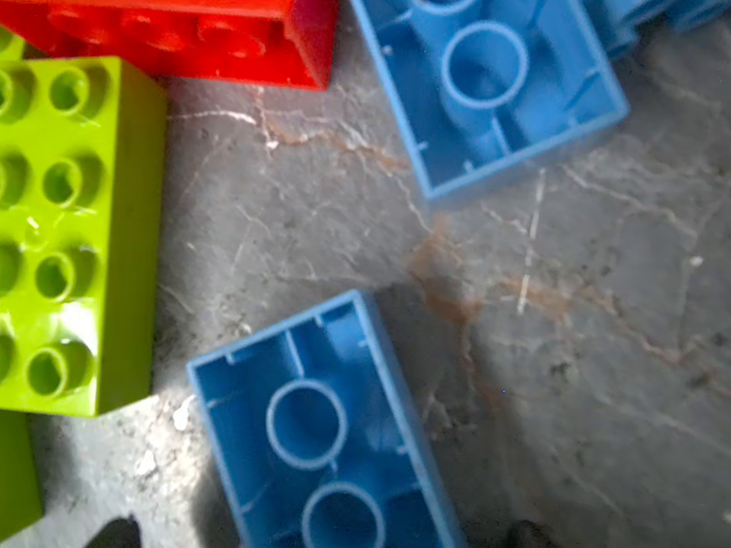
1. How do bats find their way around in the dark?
Many bats make high-pitched sounds and listen for the echoes.
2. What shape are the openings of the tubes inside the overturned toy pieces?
Round, like circles
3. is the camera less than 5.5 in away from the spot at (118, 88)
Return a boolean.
true
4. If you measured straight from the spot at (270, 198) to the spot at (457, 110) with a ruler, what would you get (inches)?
about 1.7 in
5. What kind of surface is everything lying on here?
A grey, veined, marble-like surface
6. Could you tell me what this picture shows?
It shows a close-up of red, lime green and blue plastic toy building bricks, with some of the blue ones lying upside down.
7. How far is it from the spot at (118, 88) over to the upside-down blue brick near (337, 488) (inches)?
about 3.1 in
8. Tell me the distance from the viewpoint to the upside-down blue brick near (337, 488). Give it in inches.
about 3.4 in
